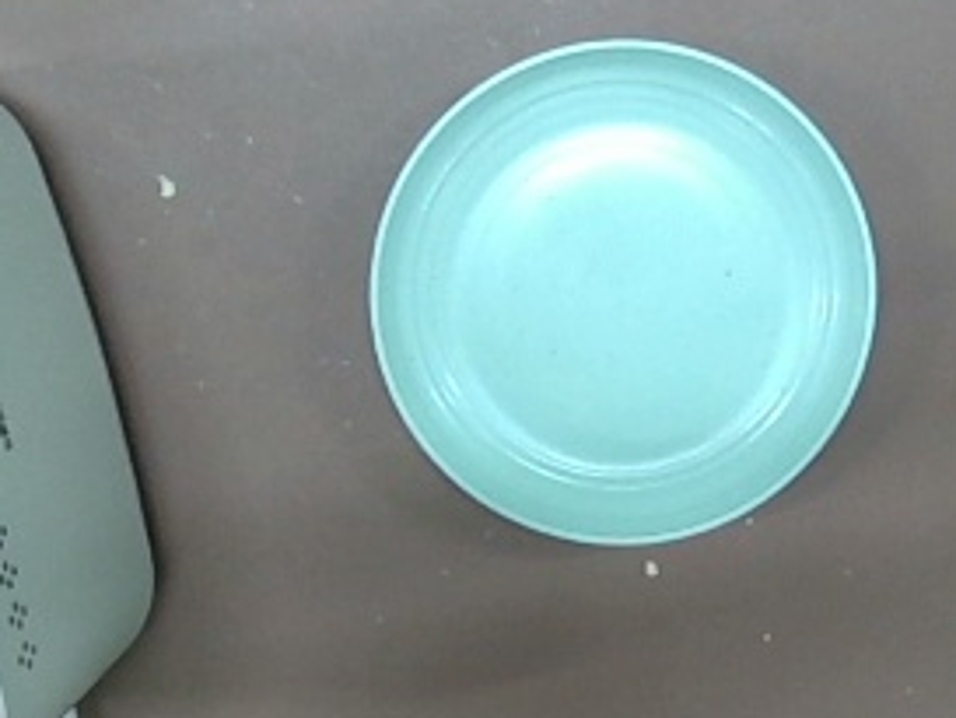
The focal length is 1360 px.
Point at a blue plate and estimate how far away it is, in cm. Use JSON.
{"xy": [621, 271], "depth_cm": 54.7}
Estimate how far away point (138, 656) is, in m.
0.575
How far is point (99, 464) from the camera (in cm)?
51.2
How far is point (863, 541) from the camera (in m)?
0.570
